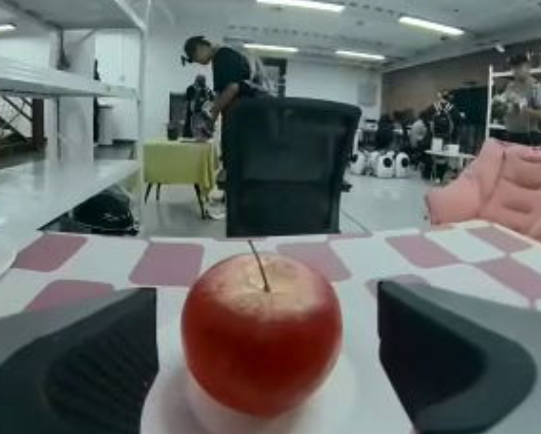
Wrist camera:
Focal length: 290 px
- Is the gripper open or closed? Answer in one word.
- Open
- Of the two, the apple at 261,332 and the point at 425,120, which one is farther back? Reply in plain English.
- That would be the point at 425,120.
- What's the depth to the point at 305,23? Reply in plain English.
- It's about 4.19 metres away.
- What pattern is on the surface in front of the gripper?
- A pink and white checkered pattern
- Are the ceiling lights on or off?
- They are on
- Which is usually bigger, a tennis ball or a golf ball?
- A tennis ball is bigger than a golf ball.
- Which of the point at 50,206 and the point at 322,286 is the camera farther from? Reply in plain English.
- The point at 50,206 lies farther out.
